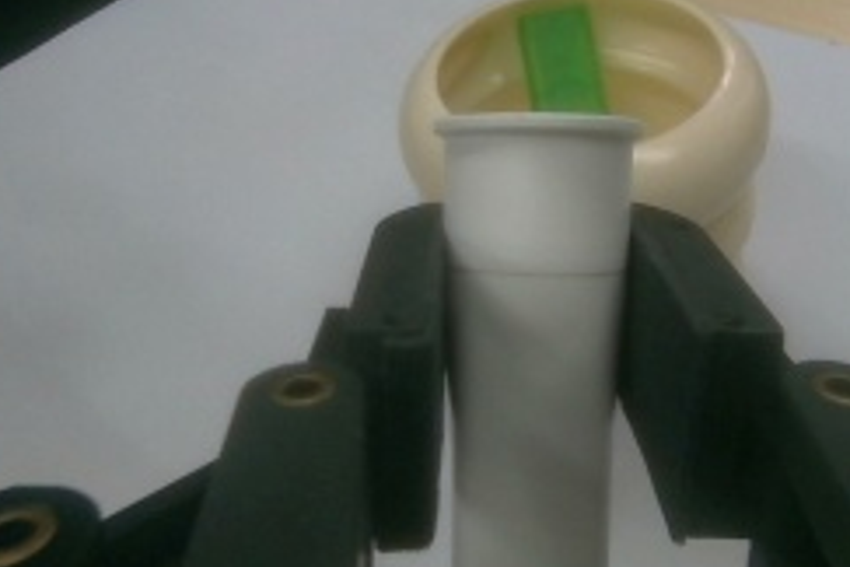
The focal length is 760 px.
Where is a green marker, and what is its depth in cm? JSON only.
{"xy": [554, 29], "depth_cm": 23.5}
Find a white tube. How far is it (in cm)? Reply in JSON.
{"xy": [533, 166], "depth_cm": 7.4}
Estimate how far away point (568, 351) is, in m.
0.081
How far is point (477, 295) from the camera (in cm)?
7.8
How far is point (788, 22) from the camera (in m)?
0.409
